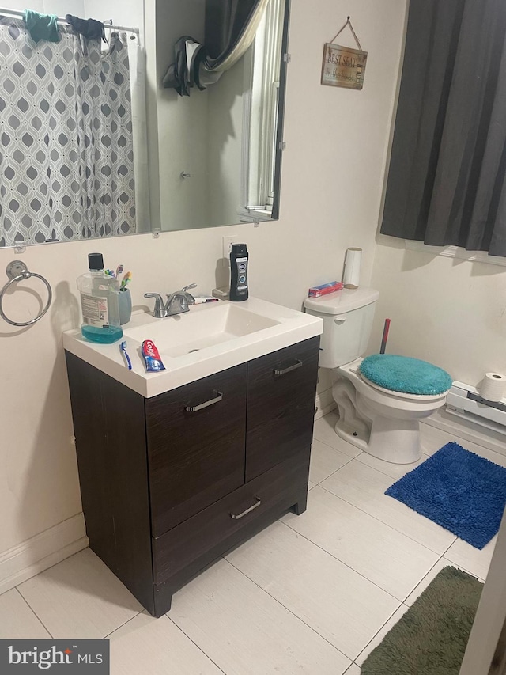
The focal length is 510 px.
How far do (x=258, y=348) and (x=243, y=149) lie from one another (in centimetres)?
82

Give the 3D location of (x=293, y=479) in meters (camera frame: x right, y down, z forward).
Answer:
(0.15, 0.51, 1.85)

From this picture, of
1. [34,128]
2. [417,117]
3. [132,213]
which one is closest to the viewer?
[34,128]

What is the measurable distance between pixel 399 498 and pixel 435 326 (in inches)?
34.3

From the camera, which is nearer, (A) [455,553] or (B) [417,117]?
(A) [455,553]

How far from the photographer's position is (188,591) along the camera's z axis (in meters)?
1.63

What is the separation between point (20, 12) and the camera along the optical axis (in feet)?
4.16

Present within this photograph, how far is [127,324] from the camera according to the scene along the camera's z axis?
1.57 metres

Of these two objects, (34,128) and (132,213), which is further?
(132,213)

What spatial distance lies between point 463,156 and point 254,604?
1900 mm

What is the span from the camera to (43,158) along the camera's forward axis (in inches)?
54.8

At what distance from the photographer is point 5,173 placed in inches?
52.4

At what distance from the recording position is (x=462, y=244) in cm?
228

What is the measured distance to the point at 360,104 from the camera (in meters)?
2.22

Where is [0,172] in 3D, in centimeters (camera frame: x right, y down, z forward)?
(-65, -43, 132)

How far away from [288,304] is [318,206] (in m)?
0.44

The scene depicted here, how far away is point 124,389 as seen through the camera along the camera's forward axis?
51.9 inches

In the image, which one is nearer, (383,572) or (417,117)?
(383,572)

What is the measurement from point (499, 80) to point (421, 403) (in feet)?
4.28

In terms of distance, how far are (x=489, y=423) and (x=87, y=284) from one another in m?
1.91

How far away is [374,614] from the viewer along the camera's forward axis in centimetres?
158

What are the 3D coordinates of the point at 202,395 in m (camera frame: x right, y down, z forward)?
(-0.14, 0.15, 1.37)

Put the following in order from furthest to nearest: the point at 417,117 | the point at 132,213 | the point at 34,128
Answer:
the point at 417,117 → the point at 132,213 → the point at 34,128
